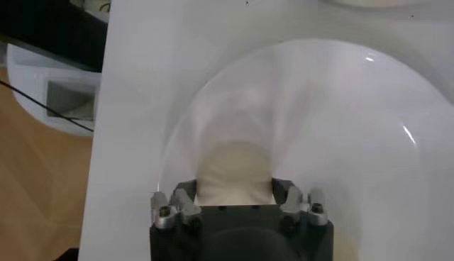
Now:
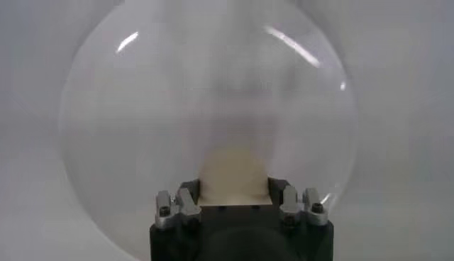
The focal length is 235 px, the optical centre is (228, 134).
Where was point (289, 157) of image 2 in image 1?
[398, 239]
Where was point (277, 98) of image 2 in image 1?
[386, 171]
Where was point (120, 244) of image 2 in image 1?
out of view
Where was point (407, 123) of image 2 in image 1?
out of view
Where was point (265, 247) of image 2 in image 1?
on the gripper
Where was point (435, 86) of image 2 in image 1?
out of view
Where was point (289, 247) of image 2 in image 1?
on the gripper
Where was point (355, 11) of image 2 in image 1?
out of view
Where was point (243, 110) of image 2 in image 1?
[348, 181]
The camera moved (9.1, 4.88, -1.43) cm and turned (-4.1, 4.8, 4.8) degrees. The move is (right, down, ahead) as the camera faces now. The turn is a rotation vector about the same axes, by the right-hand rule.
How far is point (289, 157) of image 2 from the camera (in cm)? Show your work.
In image 1: (398, 239)
Lens distortion: small
With the camera's turn undone = (398, 239) rotated by (4.1, -4.8, -4.8) degrees = (373, 202)
Shift in x = 373 - 289 = 84 px
Pixels from centre = 373 - 228 = 145 px
Depth = (focal length * move right - pixels from centre * move ahead) / shift = (235 * 9.1 - 145 * (-1.43)) / 84 = (2138.5 - (-207.35)) / 84 = 2345.85 / 84 = 27.9 cm
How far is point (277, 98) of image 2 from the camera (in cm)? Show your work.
In image 1: (386, 171)
Lens distortion: small
With the camera's turn undone = (386, 171) rotated by (4.1, -4.8, -4.8) degrees = (360, 141)
Shift in x = 360 - 277 = 83 px
Pixels from centre = 360 - 228 = 132 px
Depth = (focal length * move right - pixels from centre * move ahead) / shift = (235 * 9.1 - 132 * (-1.43)) / 83 = (2138.5 - (-188.76)) / 83 = 2327.26 / 83 = 28.0 cm
